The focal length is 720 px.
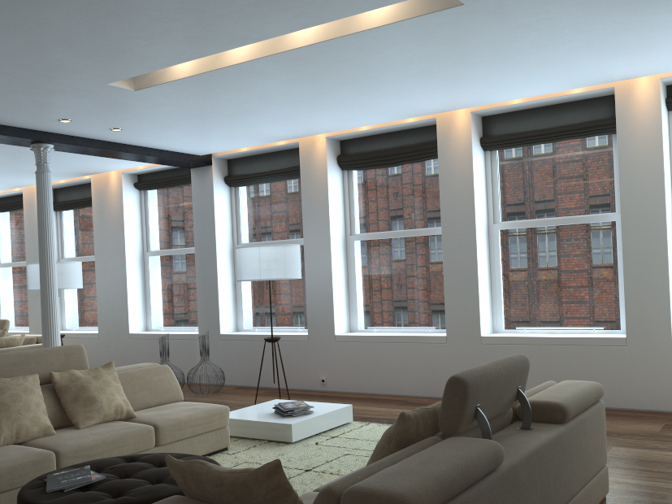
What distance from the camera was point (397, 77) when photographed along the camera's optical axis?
6030mm

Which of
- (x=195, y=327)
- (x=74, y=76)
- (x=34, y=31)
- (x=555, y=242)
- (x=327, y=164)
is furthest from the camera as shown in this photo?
(x=195, y=327)

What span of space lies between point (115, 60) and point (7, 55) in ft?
2.32

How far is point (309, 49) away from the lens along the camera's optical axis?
521 centimetres

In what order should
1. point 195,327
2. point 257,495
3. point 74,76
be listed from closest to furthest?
1. point 257,495
2. point 74,76
3. point 195,327

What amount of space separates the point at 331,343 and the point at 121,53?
440cm

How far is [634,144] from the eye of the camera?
21.5ft

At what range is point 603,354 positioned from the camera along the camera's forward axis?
6694 mm

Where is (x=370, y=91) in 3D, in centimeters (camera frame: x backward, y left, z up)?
(-645, -31, 143)

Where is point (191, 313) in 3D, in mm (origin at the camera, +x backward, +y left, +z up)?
(-10246, 2044, -871)

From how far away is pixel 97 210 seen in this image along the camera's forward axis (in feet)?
35.7

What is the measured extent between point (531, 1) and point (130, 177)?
757 cm

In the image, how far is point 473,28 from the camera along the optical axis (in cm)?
489

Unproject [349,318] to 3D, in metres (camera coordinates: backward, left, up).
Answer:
(-8.72, -0.17, -0.80)

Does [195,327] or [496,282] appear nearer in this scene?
[496,282]

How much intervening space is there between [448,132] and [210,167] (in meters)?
3.46

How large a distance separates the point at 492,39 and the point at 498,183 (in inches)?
108

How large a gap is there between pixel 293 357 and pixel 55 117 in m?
3.80

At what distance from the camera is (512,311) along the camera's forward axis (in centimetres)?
755

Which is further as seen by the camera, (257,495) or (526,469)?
(526,469)

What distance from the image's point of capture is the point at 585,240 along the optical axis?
712 cm

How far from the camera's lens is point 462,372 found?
302 cm
